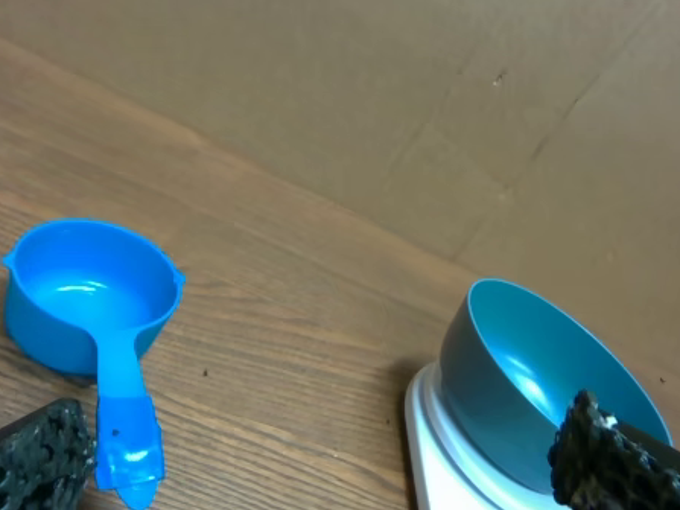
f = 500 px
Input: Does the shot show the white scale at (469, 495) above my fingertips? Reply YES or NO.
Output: NO
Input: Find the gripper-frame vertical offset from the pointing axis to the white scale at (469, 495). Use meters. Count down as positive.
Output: 0.204
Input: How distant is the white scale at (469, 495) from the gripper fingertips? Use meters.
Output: 0.264
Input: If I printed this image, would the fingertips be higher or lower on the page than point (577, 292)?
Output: lower
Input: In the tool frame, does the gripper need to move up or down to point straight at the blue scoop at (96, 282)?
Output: down
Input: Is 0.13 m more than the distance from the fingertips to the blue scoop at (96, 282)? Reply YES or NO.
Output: NO
